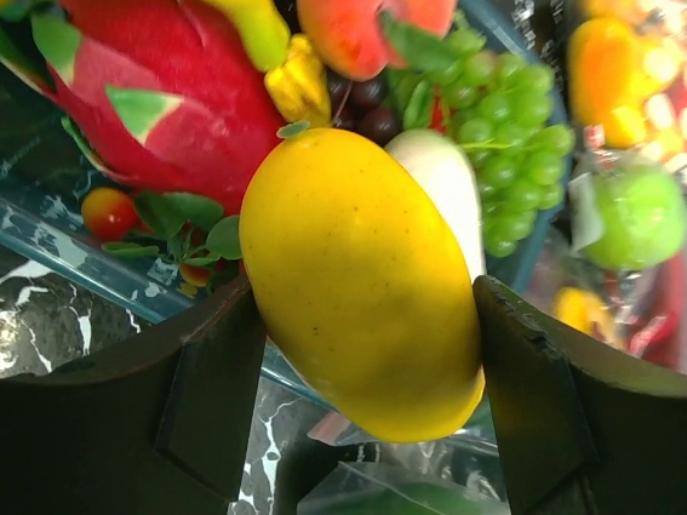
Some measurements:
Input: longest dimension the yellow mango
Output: approx. 0.09 metres
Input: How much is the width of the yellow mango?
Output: approx. 0.05 metres
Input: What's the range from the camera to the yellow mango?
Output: approx. 0.10 metres
